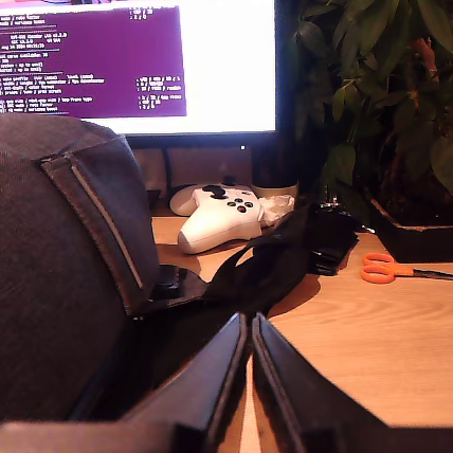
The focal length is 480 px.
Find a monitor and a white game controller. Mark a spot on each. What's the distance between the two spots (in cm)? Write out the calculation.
Monitor: pixel (133, 53), depth ≈ 54.3 cm
White game controller: pixel (225, 212), depth ≈ 55.3 cm
Gap in the image plane ≈ 20.7 cm
Depth gap = 55.3 - 54.3 = 1.0 cm
Straight-line distance = √(gap in the image plane² + depth gap²) = √(20.7² + 1.0²) = 20.7 cm
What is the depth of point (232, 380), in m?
0.096
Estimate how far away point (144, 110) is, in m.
0.564
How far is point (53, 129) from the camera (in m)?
0.328
